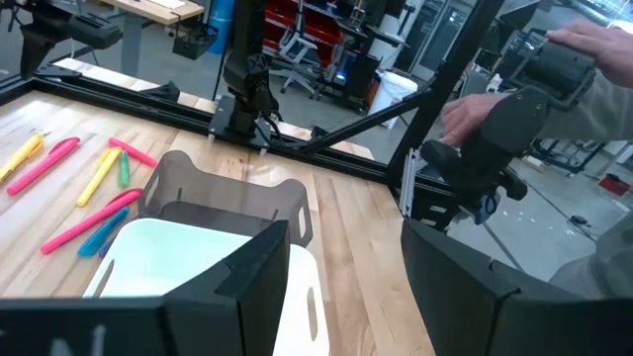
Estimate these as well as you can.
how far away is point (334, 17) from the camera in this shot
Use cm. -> It's about 349.2 cm away.
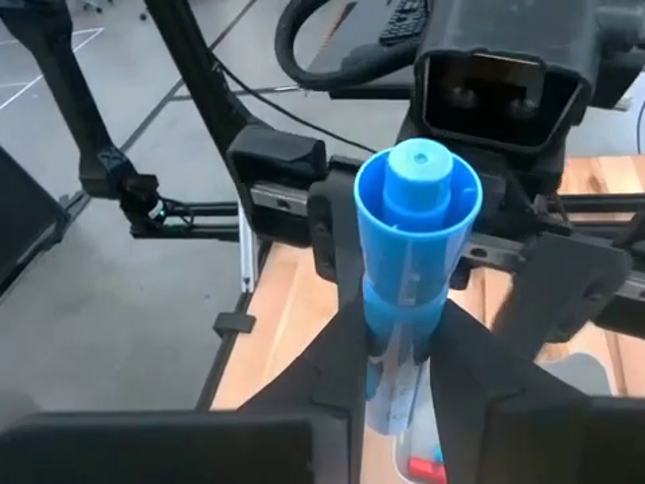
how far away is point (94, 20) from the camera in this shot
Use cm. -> It's about 461.2 cm away.
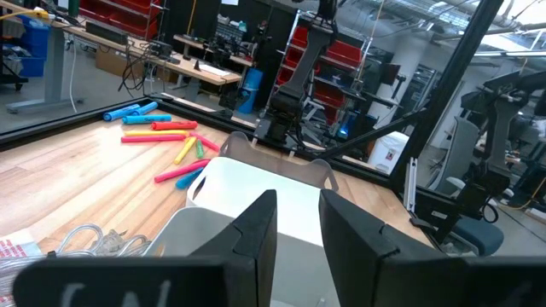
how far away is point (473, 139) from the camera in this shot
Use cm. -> It's about 181.7 cm away.
